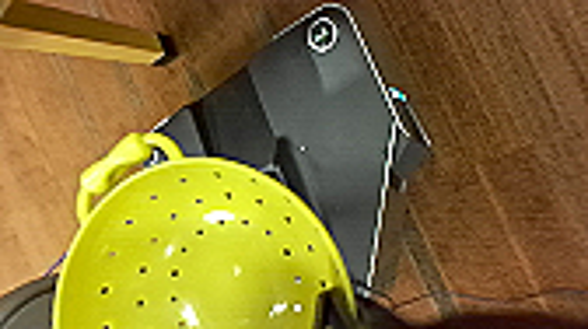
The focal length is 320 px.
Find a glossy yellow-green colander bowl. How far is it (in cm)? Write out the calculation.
Location: (194, 257)
Endpoints: (78, 231), (327, 231)
Size in the image = 327 - 78 = 249 px
True size ≈ 11.0 cm
Distance from the camera = focal length × true size / size in the image = 320 × 11.0 / 249 = 14.1 cm
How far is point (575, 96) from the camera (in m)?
0.634
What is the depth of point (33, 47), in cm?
72.4
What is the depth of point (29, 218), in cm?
176.9
